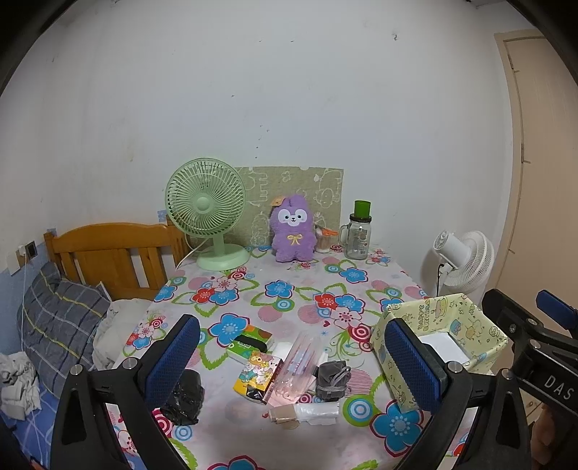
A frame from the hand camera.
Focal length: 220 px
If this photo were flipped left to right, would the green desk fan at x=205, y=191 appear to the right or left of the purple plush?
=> Right.
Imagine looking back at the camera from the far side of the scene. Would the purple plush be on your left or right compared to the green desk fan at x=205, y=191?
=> Left.
